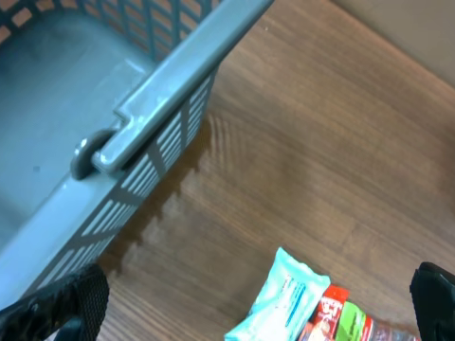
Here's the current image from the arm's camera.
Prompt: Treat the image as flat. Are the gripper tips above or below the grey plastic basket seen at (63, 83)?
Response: In the image, the gripper tips are below the grey plastic basket seen at (63, 83).

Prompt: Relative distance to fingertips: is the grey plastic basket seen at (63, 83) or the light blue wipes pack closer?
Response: The light blue wipes pack is the closer one.

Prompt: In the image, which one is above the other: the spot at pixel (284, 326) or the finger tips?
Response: In the image, the finger tips are above the spot at pixel (284, 326).

